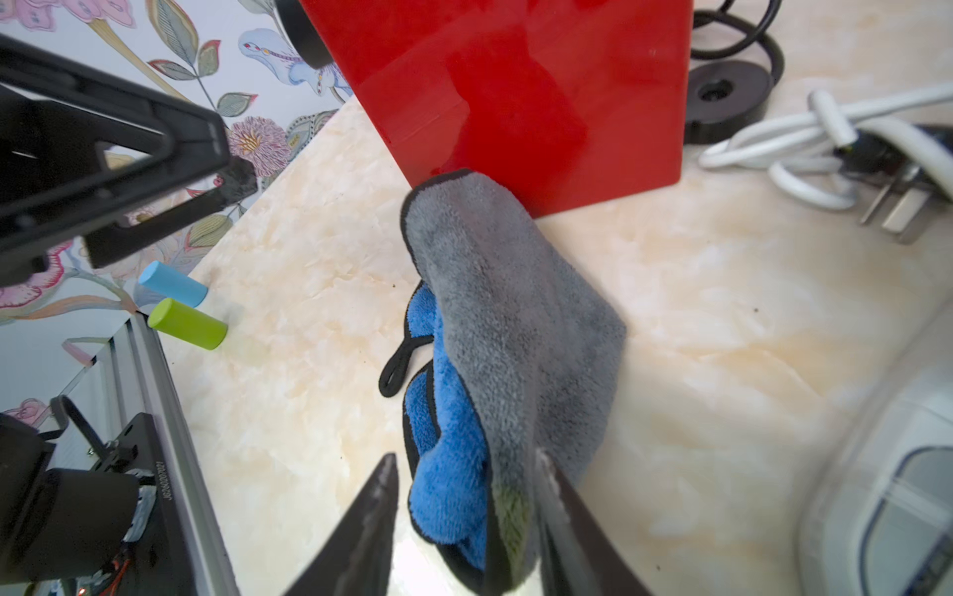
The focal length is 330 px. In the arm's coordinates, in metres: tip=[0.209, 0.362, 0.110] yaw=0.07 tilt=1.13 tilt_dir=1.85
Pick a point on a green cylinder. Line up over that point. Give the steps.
Green cylinder: pixel (187, 324)
Going straight down, the gripper lands at: (491, 485)
Error right in the image ≈ -0.328 m
Error up in the image ≈ 0.147 m
Image right, in the arm's axes = (cos(yaw), sin(yaw)) = (cos(0.07), sin(0.07)) = (0.998, 0.070)
Image up, in the arm's axes = (-sin(yaw), cos(yaw)) = (-0.070, 0.998)
Move = error right × image right + error up × image up = -0.328 × (0.998, 0.070) + 0.147 × (-0.070, 0.998) = (-0.338, 0.124) m
Goal = tip + move = (0.209, 0.362) + (-0.338, 0.124) = (-0.129, 0.486) m
Distance to move = √((-0.338)² + 0.124²) = 0.360 m
Lined up already (within 0.02 m)? 0.360 ≥ 0.02, so no
